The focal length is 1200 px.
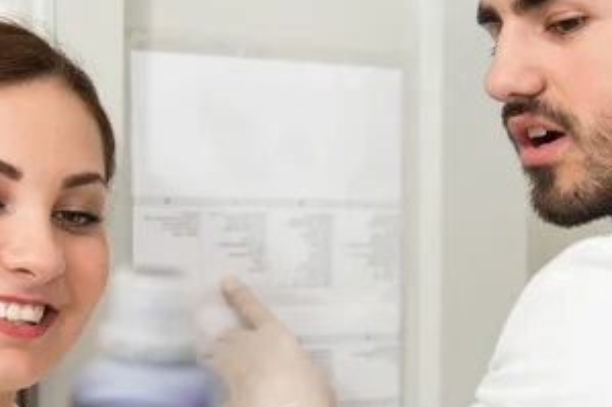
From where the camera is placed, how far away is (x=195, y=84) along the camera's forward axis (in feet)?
4.58

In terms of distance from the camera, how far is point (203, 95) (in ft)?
4.60

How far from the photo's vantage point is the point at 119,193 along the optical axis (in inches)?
53.2

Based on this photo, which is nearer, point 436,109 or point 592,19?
point 592,19

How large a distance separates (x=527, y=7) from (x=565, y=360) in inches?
16.4

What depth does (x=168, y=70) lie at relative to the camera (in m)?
1.38

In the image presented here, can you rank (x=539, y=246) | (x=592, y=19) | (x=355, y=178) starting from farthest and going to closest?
(x=539, y=246) > (x=355, y=178) > (x=592, y=19)

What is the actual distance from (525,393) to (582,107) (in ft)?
1.13

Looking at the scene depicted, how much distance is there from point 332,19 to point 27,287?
2.01 feet

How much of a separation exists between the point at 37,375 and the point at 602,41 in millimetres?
649

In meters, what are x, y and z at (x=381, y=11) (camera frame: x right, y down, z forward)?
(0.09, -0.24, 1.52)

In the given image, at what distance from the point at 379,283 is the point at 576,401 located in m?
0.51

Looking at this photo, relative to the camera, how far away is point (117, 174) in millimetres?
1349

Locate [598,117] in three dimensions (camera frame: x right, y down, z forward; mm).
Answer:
(298, -87, 1250)

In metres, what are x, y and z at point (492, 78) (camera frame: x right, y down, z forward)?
(0.20, -0.13, 1.32)

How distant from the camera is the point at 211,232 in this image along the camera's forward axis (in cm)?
140

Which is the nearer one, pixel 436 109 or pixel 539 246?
pixel 436 109

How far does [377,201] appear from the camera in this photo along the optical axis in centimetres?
151

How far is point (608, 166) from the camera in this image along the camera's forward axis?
4.13 ft

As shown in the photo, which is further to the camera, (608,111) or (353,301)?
(353,301)

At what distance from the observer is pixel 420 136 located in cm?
154

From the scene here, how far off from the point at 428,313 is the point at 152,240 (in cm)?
38

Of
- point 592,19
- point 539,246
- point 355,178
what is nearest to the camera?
point 592,19
